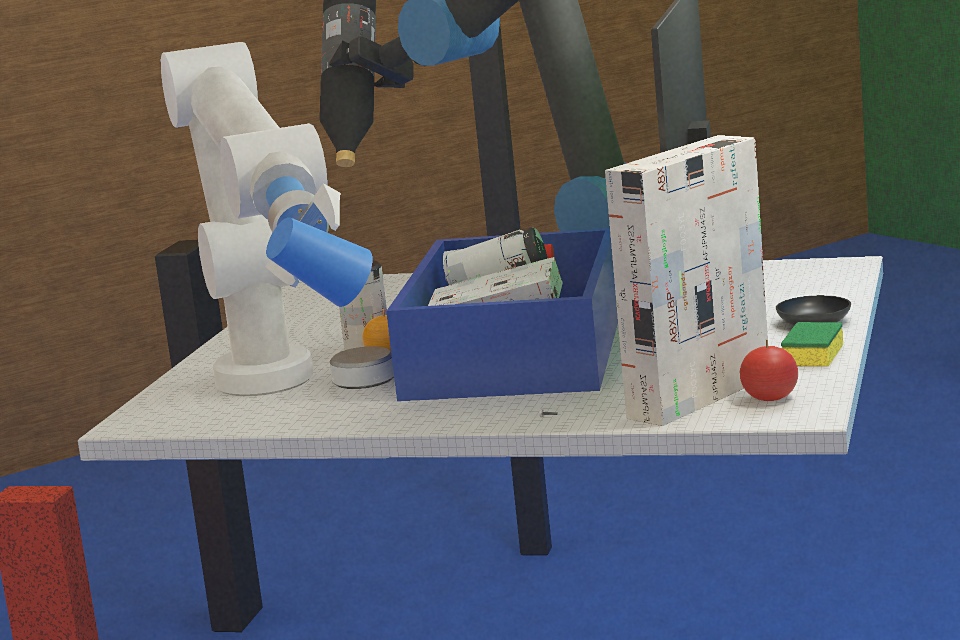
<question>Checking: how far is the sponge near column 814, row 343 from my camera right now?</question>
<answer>approximately 2.34 m</answer>
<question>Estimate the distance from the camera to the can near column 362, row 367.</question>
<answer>approximately 2.44 m</answer>
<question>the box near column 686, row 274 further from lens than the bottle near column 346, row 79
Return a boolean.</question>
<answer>false</answer>
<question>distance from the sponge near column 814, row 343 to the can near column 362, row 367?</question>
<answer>approximately 0.58 m</answer>
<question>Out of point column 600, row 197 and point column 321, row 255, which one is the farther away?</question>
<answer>point column 600, row 197</answer>
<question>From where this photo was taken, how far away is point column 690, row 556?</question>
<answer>approximately 3.99 m</answer>
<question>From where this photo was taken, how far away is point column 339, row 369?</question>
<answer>approximately 2.45 m</answer>
